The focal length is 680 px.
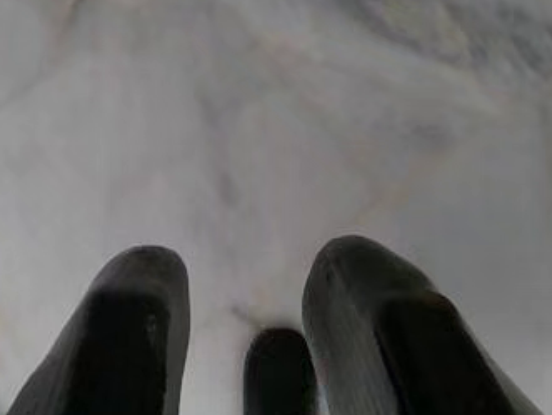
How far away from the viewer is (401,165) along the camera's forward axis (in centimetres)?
71.2

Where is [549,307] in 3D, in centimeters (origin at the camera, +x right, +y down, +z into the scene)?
(26.8, 9.9, 70.1)

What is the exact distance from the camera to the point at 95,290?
9.3cm

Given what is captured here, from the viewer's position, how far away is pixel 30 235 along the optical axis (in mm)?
683

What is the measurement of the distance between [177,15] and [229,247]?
0.844ft

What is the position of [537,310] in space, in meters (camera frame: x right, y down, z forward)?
(0.257, 0.103, 0.700)

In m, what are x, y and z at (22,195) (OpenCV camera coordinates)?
(-0.265, -0.012, 0.689)

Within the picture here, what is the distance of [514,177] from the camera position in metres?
0.717

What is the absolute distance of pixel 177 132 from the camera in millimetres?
707

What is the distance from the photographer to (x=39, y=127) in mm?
702

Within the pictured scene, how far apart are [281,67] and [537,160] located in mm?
278

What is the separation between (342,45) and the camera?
2.397ft

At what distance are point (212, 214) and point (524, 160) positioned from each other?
321 millimetres

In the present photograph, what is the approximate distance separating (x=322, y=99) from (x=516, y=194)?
21.7cm

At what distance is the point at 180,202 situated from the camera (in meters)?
0.695

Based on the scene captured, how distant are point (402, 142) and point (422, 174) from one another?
38 millimetres

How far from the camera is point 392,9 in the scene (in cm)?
74.2

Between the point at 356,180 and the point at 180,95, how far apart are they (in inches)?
7.96
